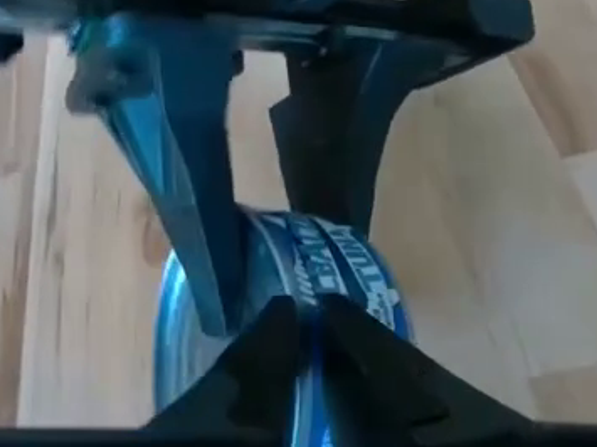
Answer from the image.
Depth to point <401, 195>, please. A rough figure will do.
Estimated at 21 cm.
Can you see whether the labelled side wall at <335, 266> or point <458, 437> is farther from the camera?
The labelled side wall at <335, 266> is further.
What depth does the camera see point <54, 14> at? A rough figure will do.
Its depth is about 11 cm.
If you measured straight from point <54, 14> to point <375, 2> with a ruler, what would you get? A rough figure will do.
Around 9 cm.
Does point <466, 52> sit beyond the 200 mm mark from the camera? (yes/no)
no
